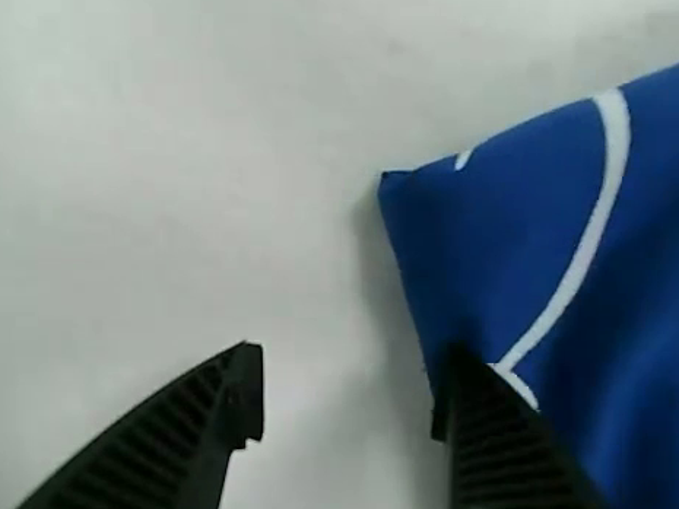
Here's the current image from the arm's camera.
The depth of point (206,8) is 11.4 centimetres.
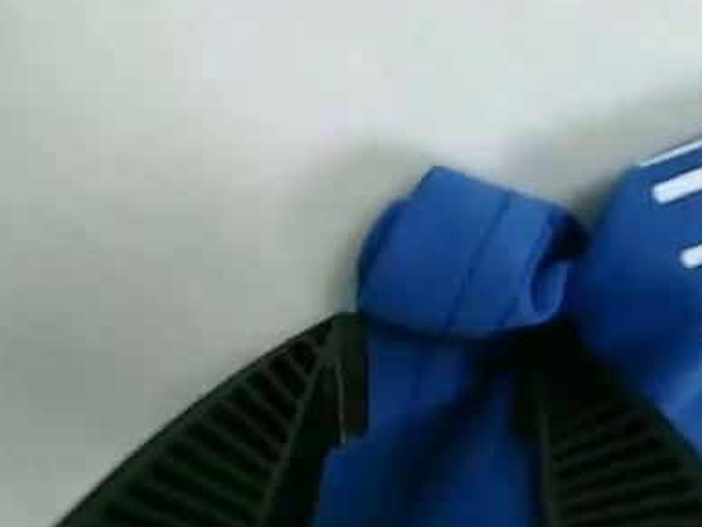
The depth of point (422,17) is 10.9 centimetres.
